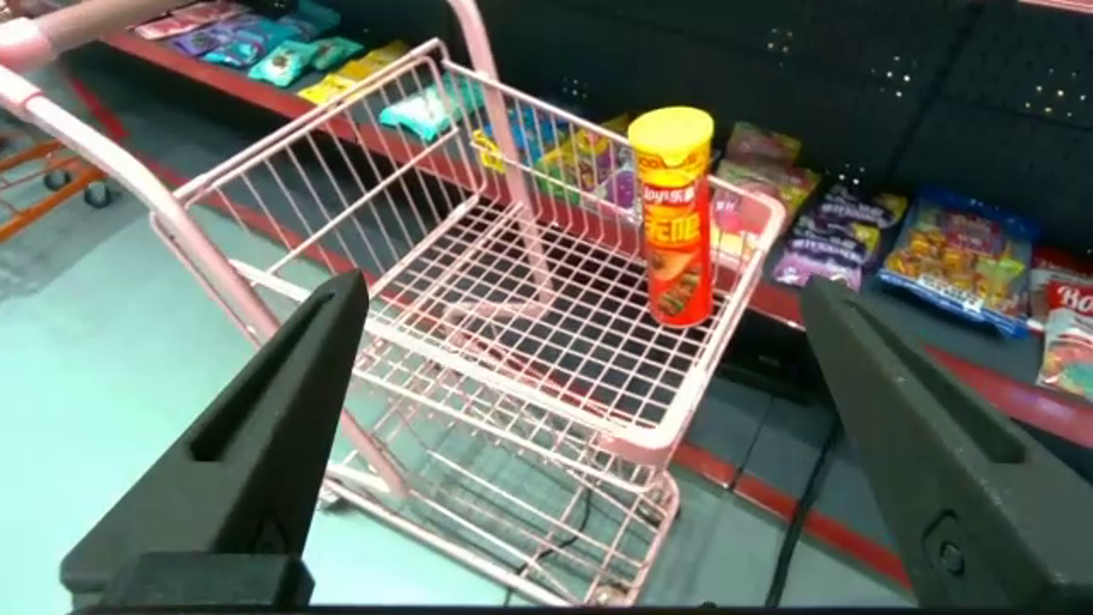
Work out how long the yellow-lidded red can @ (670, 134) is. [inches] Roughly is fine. Around 8 in long.
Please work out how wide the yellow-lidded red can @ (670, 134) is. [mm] Around 58 mm, I'd say.
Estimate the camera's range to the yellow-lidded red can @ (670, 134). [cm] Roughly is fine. Its depth is about 45 cm.
